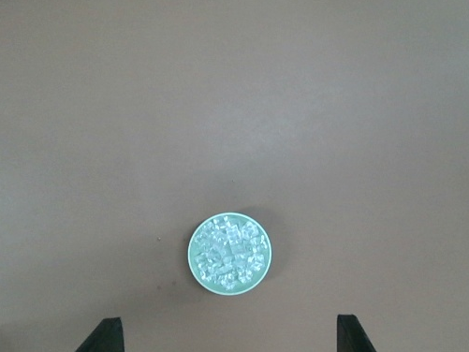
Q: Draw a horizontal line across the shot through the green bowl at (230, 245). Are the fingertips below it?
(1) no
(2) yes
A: 2
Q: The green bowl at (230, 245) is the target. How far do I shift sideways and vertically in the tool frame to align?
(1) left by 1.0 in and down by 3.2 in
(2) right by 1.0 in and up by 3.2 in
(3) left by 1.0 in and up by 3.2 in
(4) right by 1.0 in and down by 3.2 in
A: 1
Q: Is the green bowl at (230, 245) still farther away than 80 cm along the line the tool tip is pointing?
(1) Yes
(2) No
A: 2
